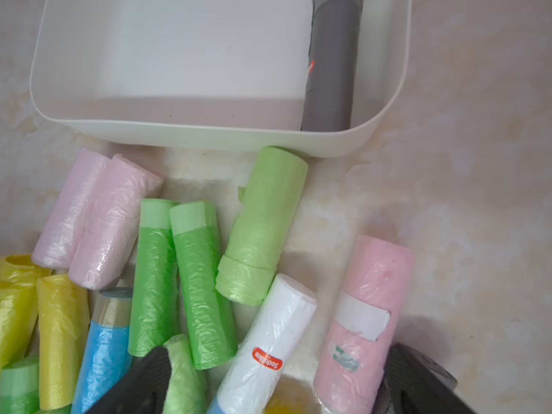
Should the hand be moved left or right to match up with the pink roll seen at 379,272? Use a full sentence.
Compared with the jaws, the pink roll seen at 379,272 is off to the right.
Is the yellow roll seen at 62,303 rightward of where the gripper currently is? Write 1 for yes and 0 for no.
0
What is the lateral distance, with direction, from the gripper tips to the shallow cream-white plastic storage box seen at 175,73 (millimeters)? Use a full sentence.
I need to move sideways to line up with the shallow cream-white plastic storage box seen at 175,73, and the move is 125mm left.
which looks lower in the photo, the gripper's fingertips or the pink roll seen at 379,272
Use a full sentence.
The gripper's fingertips are lower in the photo.
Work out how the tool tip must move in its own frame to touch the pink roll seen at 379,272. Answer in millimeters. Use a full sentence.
The hand-frame displacement from the fingertips to the pink roll seen at 379,272 is 81mm right, 30mm down and 90mm forward.
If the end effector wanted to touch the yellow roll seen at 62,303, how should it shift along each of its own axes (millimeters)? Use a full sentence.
In the end effector's frame, the offset from the fingertips to the yellow roll seen at 62,303 is 227mm left, 104mm down and 134mm forward.
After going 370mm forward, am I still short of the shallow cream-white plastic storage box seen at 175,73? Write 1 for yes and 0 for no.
0
